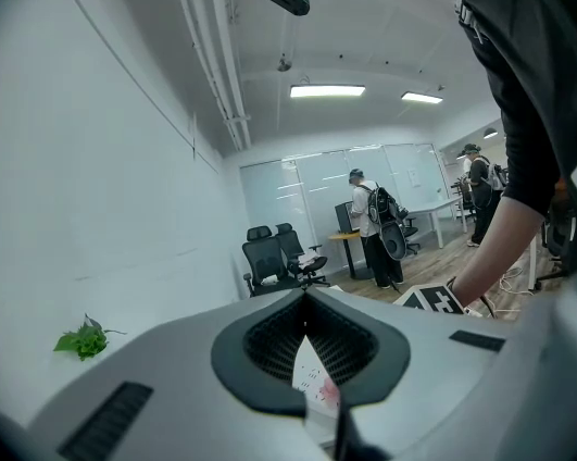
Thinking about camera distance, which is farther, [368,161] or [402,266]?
[368,161]

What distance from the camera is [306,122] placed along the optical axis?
2.935 metres

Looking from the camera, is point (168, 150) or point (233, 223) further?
point (233, 223)

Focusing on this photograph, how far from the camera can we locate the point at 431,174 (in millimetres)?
3288

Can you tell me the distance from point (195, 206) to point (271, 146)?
2091 millimetres

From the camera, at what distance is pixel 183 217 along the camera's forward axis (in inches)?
47.44

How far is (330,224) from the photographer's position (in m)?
3.082

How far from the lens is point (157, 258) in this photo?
811mm

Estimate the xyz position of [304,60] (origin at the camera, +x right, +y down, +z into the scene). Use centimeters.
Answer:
(21.7, -275.4, 183.7)

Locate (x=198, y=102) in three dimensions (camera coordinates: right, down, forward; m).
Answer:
(-1.288, -1.715, 1.721)

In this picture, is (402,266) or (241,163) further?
(241,163)

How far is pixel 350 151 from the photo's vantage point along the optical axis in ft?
10.071

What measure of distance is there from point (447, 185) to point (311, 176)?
13.124ft

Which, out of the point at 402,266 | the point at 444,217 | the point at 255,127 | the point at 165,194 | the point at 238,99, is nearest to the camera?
the point at 165,194

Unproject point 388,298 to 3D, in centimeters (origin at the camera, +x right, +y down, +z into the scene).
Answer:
(120.2, 86.4, 175.7)

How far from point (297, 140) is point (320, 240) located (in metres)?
2.029

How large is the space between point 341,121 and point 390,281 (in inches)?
128.99

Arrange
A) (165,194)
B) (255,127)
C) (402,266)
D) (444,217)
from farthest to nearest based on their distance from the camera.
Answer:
(444,217), (255,127), (402,266), (165,194)

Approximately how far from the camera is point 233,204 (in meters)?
2.854

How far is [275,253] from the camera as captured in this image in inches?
88.83

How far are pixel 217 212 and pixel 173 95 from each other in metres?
1.454

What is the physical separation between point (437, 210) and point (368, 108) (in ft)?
9.257

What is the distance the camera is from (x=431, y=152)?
328.8cm
